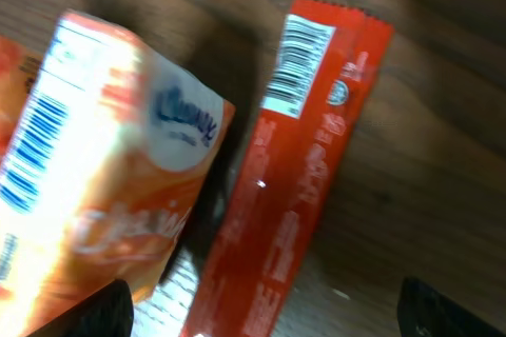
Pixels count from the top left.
L/R offset to the barcode near (306, 38) from the tips? Tell me briefly.
Answer: About 1.5 centimetres to the right.
If the gripper moves 8 centimetres in the direction it points, is it still short of the barcode near (306, 38), or not? (Y/N)
Answer: N.
